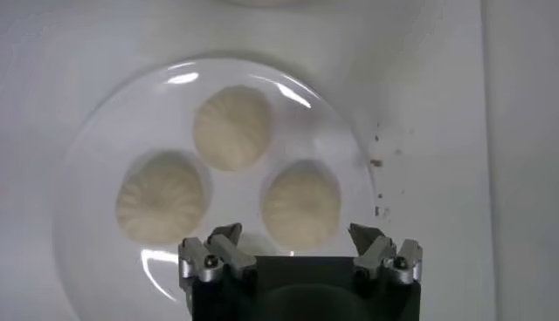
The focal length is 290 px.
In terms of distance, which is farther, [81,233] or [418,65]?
[418,65]

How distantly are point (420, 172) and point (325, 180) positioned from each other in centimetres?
11.3

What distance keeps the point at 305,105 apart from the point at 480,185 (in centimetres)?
22.8

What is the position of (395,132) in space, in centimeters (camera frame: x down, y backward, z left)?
(-3.3, -32.2, -12.7)

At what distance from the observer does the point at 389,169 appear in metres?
0.319

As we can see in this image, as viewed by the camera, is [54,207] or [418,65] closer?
[54,207]

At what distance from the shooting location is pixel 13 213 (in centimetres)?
27.3

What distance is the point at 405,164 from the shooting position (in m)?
0.322

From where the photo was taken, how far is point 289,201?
0.984 ft

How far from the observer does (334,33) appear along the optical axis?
0.319 meters

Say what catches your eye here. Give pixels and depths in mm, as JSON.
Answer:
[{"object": "plate", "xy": [96, 148], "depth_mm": 273}]

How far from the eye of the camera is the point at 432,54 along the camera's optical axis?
13.10 inches

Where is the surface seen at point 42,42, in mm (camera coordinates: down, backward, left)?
(-120, -284, 241)

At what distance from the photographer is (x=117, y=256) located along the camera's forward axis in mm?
277

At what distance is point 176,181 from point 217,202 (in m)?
0.046

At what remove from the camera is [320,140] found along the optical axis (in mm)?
306
